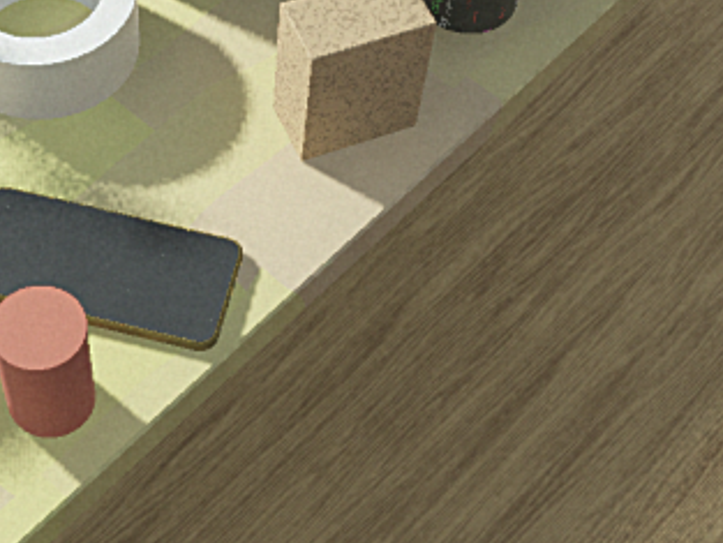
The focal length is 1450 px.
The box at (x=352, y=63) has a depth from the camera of 765 millimetres.
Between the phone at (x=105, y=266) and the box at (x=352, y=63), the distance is 168 millimetres.
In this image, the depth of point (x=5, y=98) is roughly 806 millimetres.
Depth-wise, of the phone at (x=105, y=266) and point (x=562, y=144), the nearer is the phone at (x=105, y=266).
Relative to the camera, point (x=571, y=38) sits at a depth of 889 millimetres.
